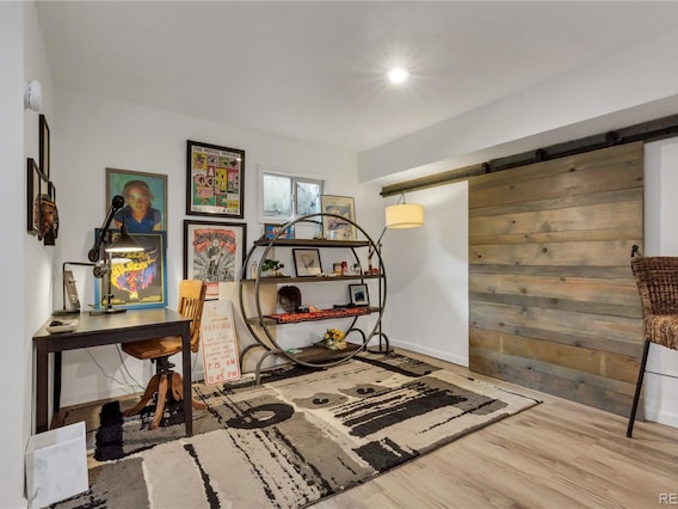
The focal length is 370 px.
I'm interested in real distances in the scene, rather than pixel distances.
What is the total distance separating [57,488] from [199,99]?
276cm

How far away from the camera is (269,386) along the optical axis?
129 inches

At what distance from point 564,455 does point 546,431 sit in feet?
1.01

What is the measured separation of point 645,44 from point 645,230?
1.21 m

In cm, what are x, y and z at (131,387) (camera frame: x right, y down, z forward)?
(-174, 113, 319)

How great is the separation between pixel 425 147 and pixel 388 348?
2269 mm

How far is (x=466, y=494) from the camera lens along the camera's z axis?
177cm

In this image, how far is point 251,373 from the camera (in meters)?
3.67

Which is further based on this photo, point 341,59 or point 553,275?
point 553,275

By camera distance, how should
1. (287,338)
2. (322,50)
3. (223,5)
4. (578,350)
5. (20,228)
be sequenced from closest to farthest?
(20,228) < (223,5) < (322,50) < (578,350) < (287,338)

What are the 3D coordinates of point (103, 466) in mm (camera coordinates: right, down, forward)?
(-1283, 1158, 2066)

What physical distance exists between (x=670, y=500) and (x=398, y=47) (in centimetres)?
282

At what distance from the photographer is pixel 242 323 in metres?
3.74

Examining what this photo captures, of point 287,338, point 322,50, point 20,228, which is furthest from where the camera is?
point 287,338

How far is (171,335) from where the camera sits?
2.35m

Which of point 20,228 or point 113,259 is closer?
point 20,228

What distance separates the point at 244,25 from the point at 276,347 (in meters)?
2.51

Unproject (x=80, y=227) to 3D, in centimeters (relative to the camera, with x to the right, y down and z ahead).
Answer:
(-205, -21, 302)

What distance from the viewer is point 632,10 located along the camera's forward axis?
1.91 metres

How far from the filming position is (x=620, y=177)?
2.64 meters

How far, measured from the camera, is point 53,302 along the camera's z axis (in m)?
2.84

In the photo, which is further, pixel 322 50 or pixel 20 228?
pixel 322 50

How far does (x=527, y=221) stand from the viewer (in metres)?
3.24
